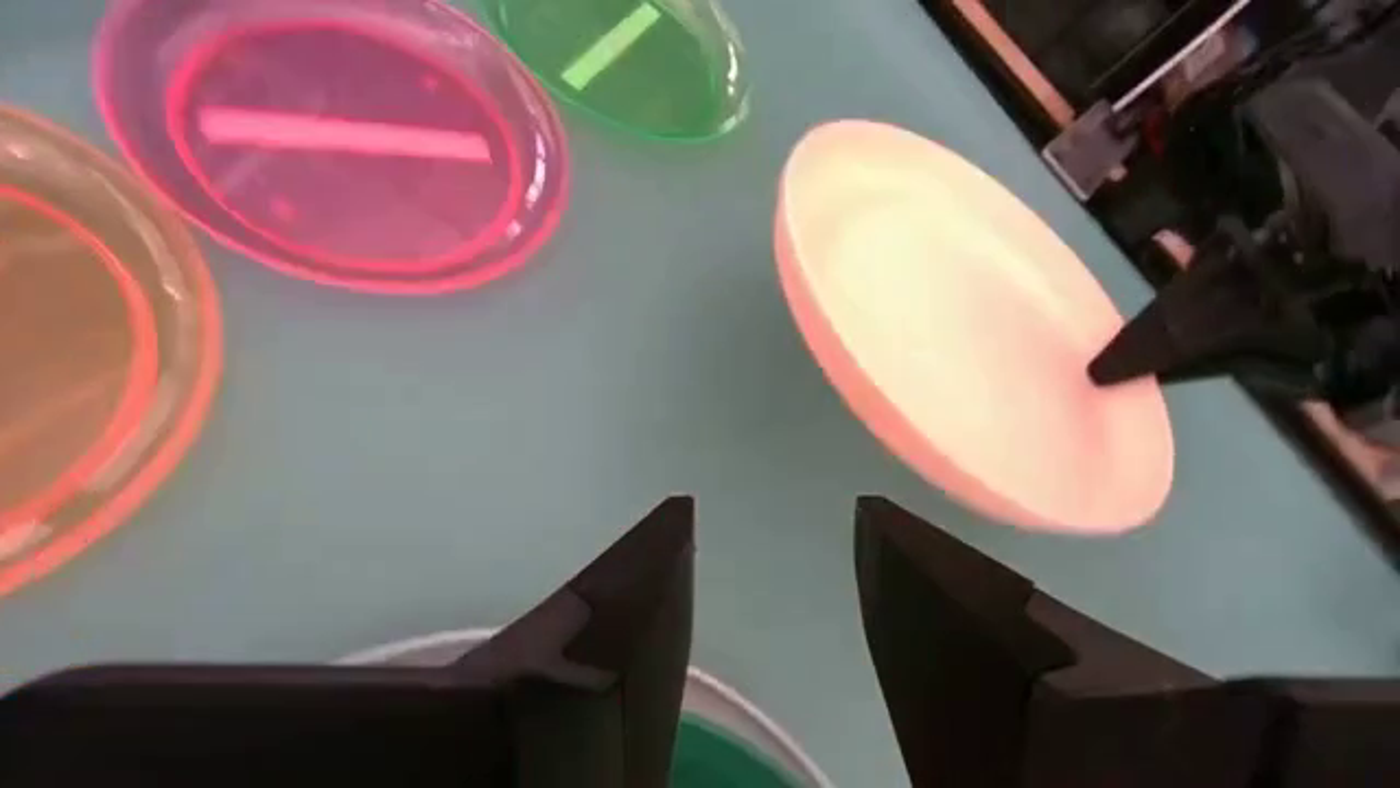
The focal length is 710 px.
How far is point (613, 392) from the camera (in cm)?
27.3
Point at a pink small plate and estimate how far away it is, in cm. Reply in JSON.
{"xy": [959, 318], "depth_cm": 28.2}
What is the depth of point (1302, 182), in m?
0.221
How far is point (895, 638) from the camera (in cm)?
8.7
